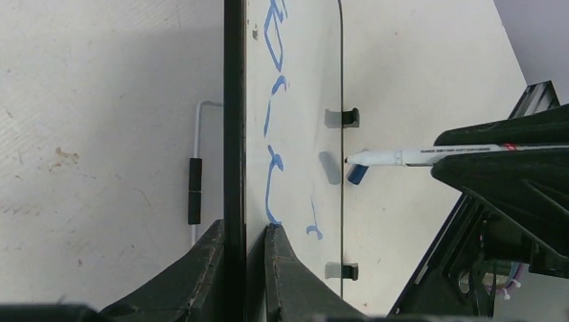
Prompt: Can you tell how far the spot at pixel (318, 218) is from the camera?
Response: 262 millimetres

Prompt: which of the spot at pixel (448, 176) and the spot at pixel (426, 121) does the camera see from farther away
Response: the spot at pixel (426, 121)

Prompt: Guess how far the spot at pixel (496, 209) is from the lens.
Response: 208 millimetres

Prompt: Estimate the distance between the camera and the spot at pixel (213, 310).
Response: 91 millimetres

